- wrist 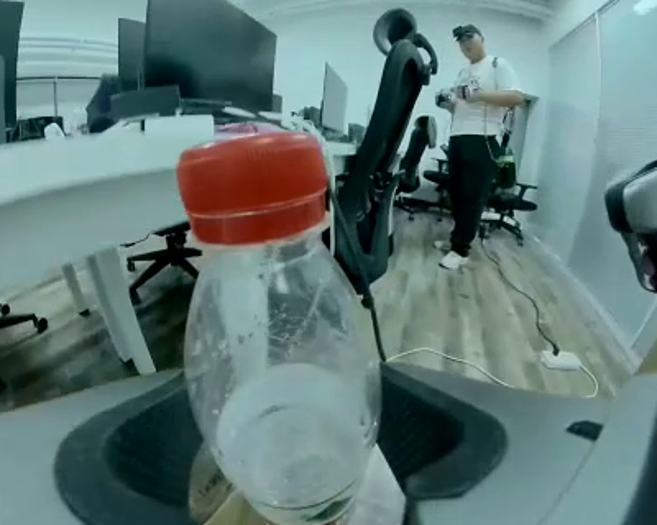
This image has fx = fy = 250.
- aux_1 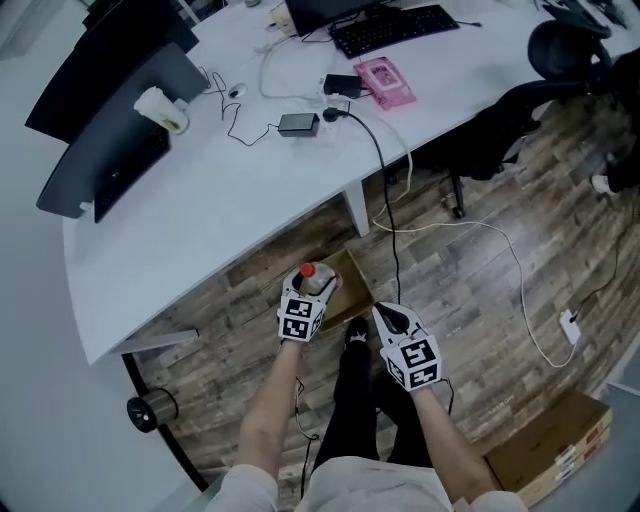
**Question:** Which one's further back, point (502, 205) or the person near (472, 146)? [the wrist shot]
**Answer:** Point (502, 205)

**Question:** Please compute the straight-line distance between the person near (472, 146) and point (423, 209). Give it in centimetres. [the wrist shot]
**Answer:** 192 centimetres

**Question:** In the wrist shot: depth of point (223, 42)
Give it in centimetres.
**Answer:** 55 centimetres

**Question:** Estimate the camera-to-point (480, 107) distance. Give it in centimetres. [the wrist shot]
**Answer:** 140 centimetres

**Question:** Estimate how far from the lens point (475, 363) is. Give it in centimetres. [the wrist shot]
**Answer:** 98 centimetres

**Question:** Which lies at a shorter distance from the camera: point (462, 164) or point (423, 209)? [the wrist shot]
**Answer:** Point (462, 164)

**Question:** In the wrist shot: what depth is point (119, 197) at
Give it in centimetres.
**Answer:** 12 centimetres

